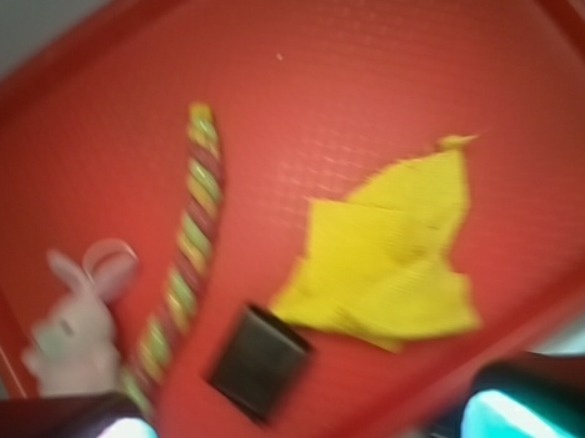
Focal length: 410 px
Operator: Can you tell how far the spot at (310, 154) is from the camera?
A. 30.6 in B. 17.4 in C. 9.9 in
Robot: C. 9.9 in
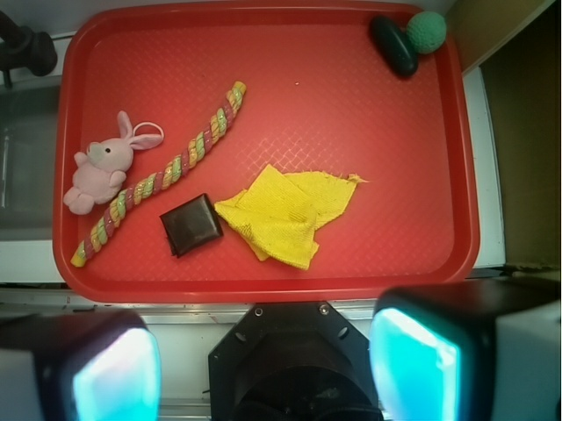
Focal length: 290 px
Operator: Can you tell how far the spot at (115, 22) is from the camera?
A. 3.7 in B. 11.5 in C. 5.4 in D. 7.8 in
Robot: B. 11.5 in
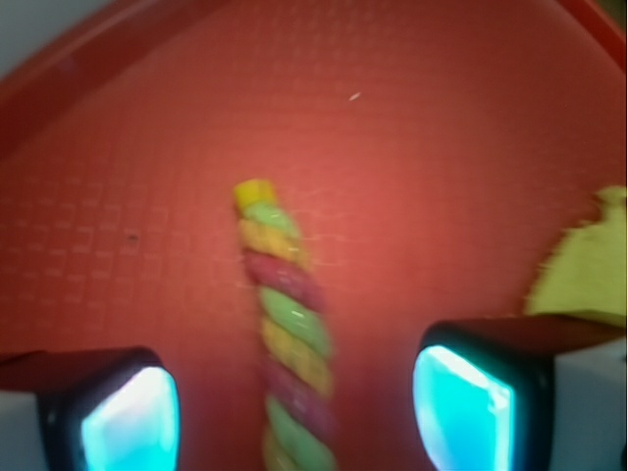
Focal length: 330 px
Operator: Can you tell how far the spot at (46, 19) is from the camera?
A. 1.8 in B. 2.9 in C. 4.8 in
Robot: C. 4.8 in
